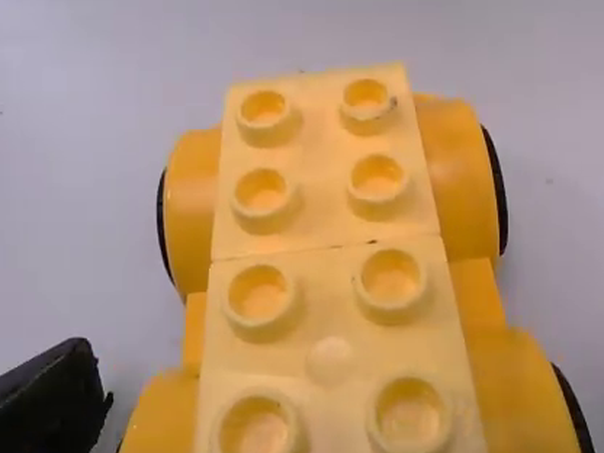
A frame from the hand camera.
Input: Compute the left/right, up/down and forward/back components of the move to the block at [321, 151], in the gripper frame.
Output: 0.9 centimetres left / 3.6 centimetres up / 0.9 centimetres forward
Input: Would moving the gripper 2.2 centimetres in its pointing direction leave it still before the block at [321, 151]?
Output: no
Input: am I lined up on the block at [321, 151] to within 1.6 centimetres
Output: no
